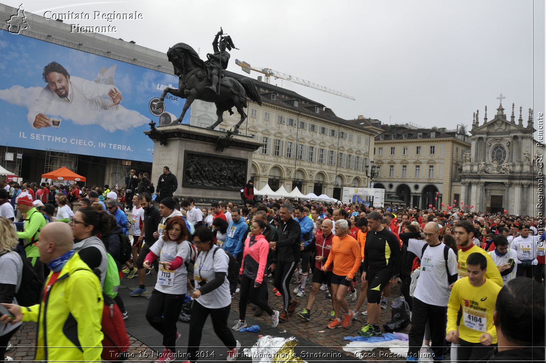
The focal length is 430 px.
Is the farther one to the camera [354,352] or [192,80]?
[192,80]

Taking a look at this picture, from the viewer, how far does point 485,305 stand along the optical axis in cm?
421

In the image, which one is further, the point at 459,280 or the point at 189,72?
the point at 189,72

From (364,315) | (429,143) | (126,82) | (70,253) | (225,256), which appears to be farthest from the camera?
(429,143)

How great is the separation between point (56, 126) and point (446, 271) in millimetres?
39483

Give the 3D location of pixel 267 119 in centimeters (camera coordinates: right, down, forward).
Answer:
(-75, -784, 5344)

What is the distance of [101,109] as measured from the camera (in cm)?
4078

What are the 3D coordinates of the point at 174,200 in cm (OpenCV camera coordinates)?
(-157, 31, 677)

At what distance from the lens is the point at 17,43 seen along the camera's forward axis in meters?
35.7

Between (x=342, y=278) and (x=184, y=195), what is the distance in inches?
307

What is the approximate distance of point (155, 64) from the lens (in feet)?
162

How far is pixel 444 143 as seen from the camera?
236ft

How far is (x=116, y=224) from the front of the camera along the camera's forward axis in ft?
19.4

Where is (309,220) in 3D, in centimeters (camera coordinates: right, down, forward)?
(87, 92, 1020)

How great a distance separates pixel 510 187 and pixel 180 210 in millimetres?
62136

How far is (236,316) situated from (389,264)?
280 centimetres

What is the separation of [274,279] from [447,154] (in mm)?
70755

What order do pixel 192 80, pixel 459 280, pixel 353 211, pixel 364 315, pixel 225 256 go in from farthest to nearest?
pixel 353 211 > pixel 192 80 > pixel 364 315 > pixel 225 256 > pixel 459 280

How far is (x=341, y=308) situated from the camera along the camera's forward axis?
812cm

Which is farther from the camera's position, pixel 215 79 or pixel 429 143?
pixel 429 143

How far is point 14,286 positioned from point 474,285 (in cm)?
449

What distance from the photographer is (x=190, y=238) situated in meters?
6.64

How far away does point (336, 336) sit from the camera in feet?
22.2
